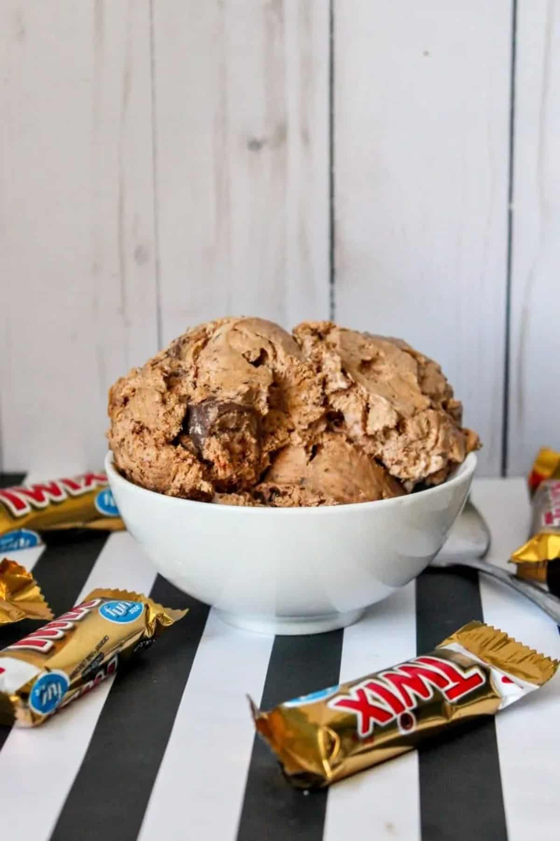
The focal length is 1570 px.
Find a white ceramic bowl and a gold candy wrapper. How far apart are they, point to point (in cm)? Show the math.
White ceramic bowl: pixel (292, 552), depth ≈ 50.0 cm
Gold candy wrapper: pixel (400, 704), depth ≈ 46.5 cm
Offset in the image plane ≈ 5.3 cm
Depth offset = 50.0 − 46.5 = 3.5 cm
Total distance = √(offset in the image plane² + depth offset²) = √(5.3² + 3.5²) = 6.4 cm
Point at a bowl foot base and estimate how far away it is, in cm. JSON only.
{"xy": [290, 621], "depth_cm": 52.9}
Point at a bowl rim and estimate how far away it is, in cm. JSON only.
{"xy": [296, 510], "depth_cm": 49.5}
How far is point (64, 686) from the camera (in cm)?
48.6
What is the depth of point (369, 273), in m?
0.693
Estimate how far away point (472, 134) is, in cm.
67.6
